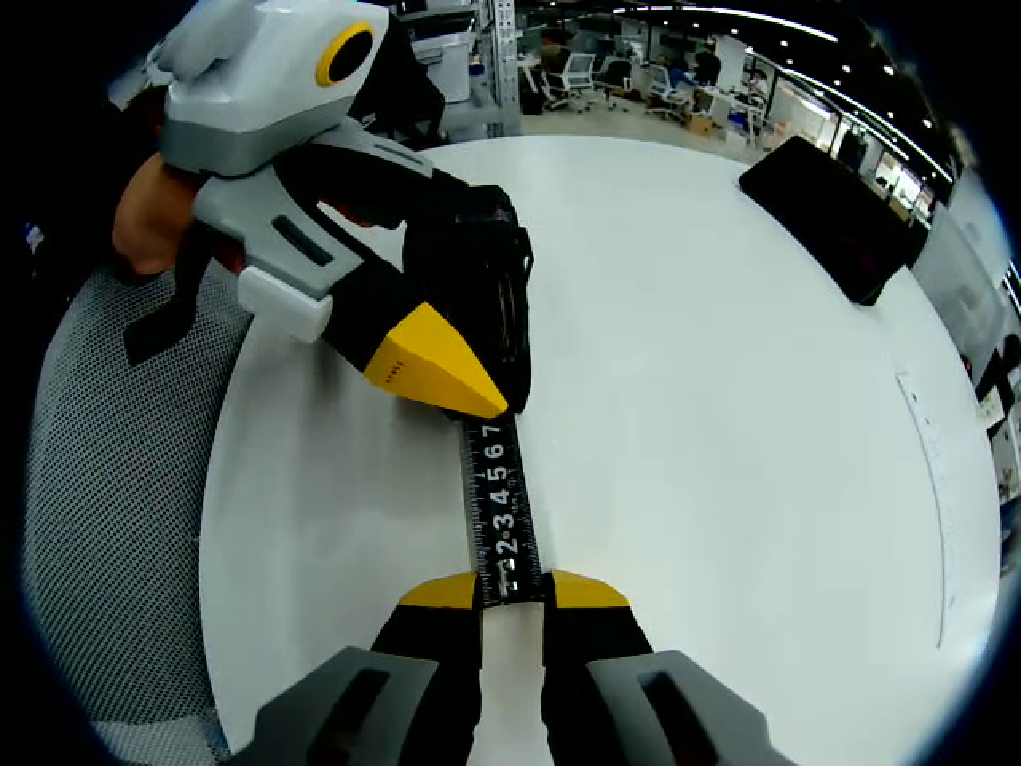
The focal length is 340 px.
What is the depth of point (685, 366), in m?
0.166
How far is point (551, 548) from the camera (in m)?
0.130
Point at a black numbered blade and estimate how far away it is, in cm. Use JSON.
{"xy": [501, 530], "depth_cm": 11.3}
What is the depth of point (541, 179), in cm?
29.3
